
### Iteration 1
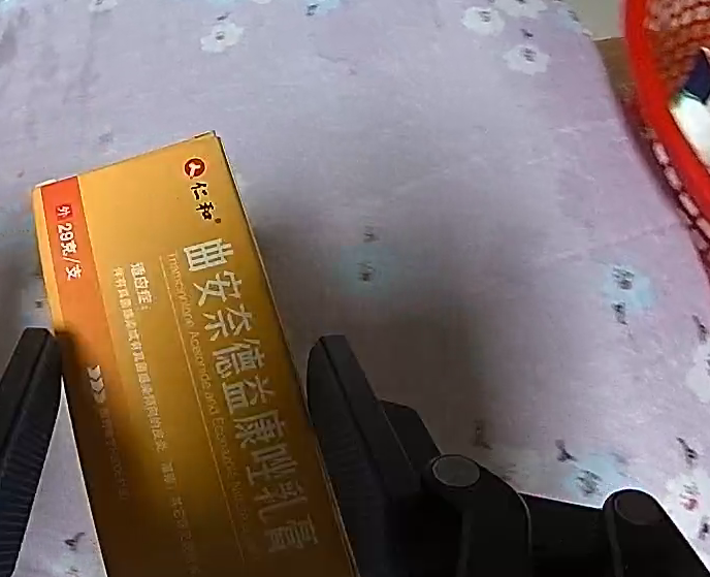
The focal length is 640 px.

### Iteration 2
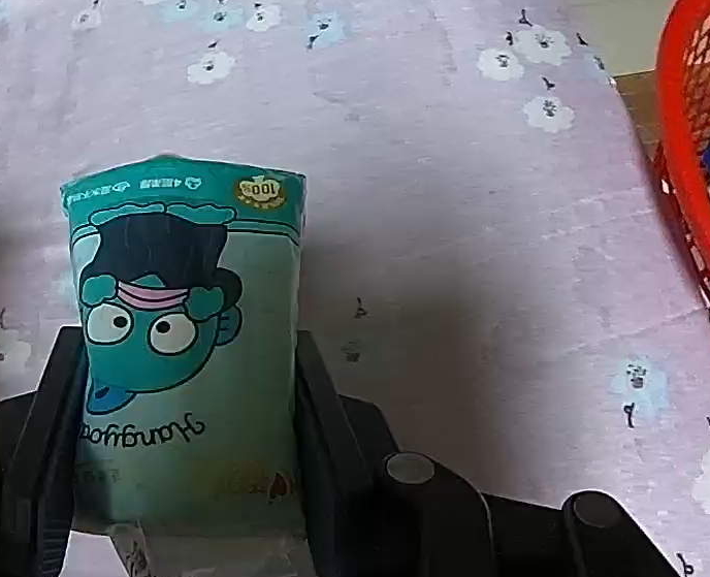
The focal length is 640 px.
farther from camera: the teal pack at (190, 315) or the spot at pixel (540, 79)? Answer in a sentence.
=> Out of the teal pack at (190, 315) and the spot at pixel (540, 79), the one further from the camera is the spot at pixel (540, 79).
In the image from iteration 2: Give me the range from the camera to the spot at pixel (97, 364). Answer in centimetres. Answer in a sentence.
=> Along the camera's viewing axis, the spot at pixel (97, 364) is 9.7 cm out.
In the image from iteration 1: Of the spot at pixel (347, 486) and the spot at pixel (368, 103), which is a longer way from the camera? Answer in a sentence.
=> Looking at the spot at pixel (347, 486) and the spot at pixel (368, 103), the one further back is the spot at pixel (368, 103).
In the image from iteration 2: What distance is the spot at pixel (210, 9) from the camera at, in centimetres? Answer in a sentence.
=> The spot at pixel (210, 9) is at a depth of 27.7 cm.
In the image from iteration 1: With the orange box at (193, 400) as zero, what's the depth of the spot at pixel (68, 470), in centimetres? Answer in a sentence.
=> The spot at pixel (68, 470) sits deeper in the scene than the orange box at (193, 400), by 9.3 cm.
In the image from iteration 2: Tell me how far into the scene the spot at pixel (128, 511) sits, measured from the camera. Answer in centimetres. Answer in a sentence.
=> From the lens, the spot at pixel (128, 511) is about 9.0 cm away.
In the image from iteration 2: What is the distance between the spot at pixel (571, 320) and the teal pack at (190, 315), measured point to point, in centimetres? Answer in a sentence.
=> The 3D distance between the spot at pixel (571, 320) and the teal pack at (190, 315) comes to 13.9 cm.
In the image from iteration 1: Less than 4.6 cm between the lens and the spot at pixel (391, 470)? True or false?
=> False
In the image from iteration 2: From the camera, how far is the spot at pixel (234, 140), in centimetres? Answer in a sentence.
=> From the look of it, the spot at pixel (234, 140) is 24.5 cm from the camera.
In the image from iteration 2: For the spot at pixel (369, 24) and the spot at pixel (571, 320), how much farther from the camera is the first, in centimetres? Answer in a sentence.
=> The spot at pixel (369, 24) sits deeper in the scene than the spot at pixel (571, 320), by 6.0 cm.
